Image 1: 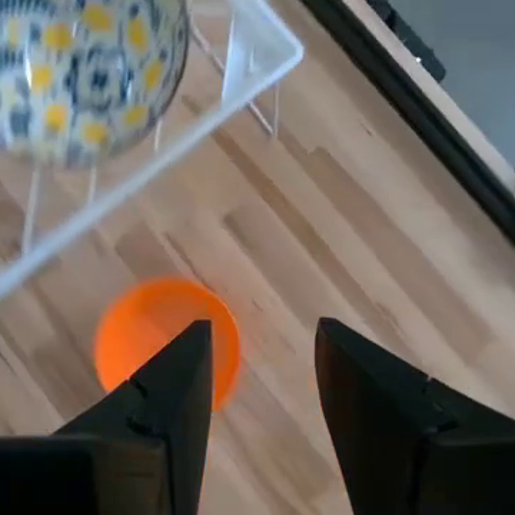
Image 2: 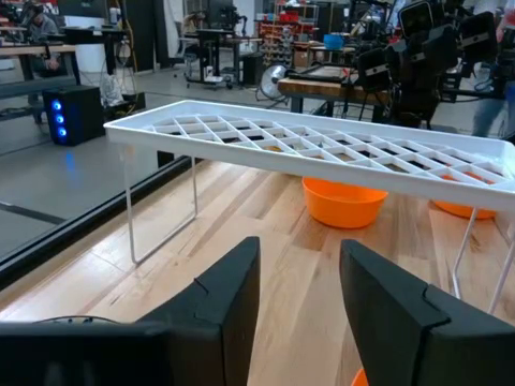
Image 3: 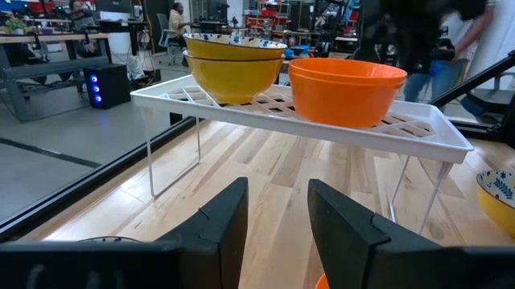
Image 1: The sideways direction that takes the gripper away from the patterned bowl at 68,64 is right.
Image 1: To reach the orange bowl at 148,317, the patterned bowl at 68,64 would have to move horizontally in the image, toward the right.
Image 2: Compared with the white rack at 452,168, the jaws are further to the left in the image.
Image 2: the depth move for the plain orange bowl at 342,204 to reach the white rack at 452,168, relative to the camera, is closer
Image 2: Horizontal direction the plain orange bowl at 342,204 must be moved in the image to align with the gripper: left.
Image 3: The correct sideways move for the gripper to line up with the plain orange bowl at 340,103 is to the right.
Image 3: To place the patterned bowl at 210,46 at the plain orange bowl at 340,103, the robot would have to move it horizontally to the right in the image.
